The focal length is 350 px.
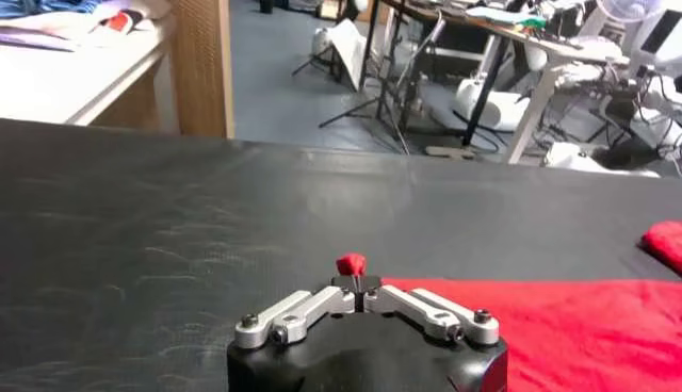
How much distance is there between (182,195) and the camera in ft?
0.91

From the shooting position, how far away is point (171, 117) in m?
0.87

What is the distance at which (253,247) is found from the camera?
24.6 cm

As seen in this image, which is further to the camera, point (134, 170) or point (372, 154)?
point (372, 154)

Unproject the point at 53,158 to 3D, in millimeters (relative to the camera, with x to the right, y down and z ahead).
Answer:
(-240, -33, 289)

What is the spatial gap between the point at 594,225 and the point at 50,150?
502mm

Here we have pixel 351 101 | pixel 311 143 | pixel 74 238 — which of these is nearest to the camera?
pixel 74 238

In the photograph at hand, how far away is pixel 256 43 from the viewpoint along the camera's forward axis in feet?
11.71

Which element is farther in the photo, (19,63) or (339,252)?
(19,63)

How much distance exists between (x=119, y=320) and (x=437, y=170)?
0.30 m

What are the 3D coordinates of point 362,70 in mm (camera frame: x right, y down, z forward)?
(175, -1051, 2906)

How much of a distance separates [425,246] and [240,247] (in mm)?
141

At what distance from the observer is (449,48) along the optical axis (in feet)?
11.52

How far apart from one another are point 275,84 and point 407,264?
2696 mm

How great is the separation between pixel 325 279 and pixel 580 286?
0.19 m

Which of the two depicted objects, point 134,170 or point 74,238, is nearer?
point 74,238

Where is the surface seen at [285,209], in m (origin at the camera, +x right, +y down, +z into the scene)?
(-0.046, 0.010, 0.284)

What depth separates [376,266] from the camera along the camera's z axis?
0.25 meters

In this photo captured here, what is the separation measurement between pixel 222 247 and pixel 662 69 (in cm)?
194.4

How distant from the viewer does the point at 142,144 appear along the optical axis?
0.33m

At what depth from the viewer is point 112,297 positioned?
19.7 cm

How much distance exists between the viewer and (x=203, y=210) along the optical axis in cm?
26.8

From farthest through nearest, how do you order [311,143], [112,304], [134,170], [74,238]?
1. [311,143]
2. [134,170]
3. [74,238]
4. [112,304]
